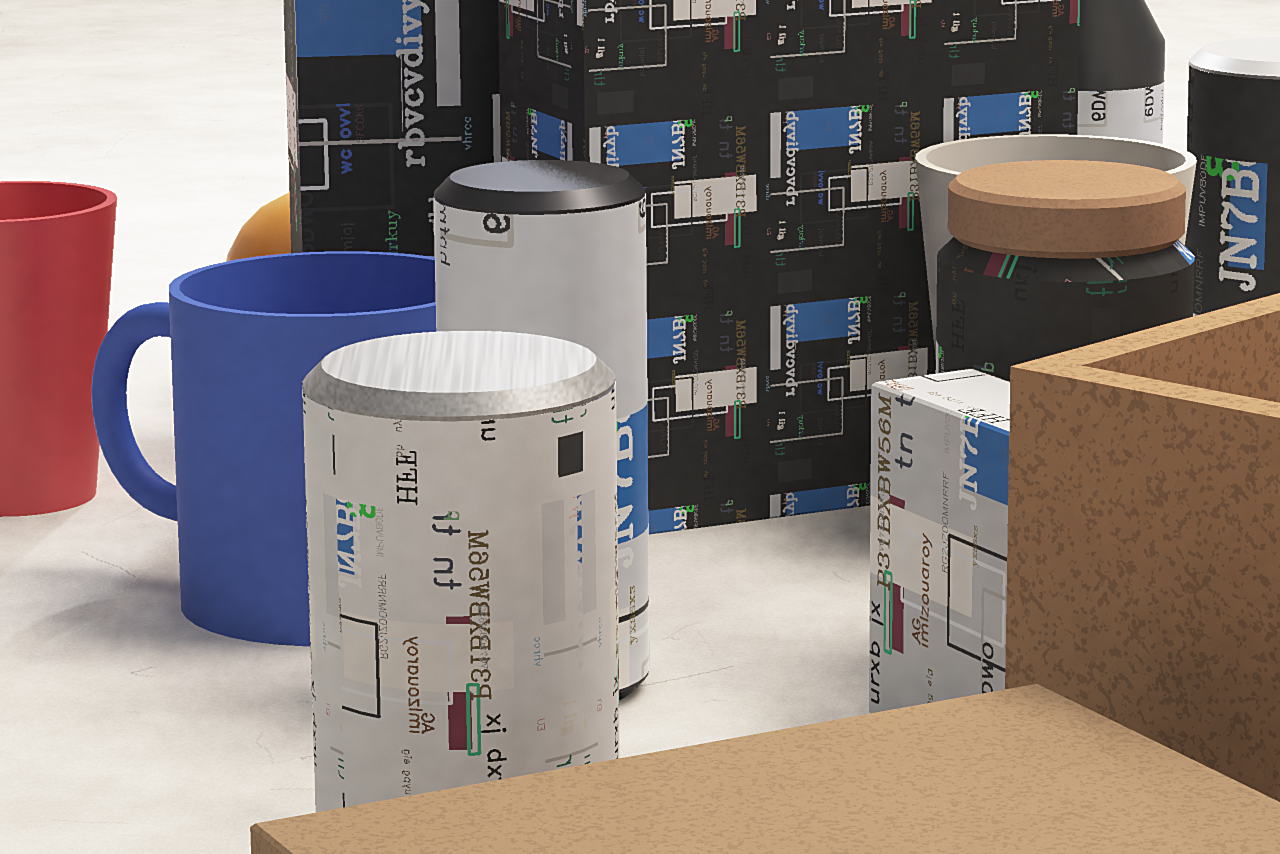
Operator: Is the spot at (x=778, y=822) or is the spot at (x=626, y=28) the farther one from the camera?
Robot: spot at (x=626, y=28)
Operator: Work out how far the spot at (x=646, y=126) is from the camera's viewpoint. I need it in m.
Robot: 1.073
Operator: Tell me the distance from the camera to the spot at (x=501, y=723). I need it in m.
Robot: 0.771
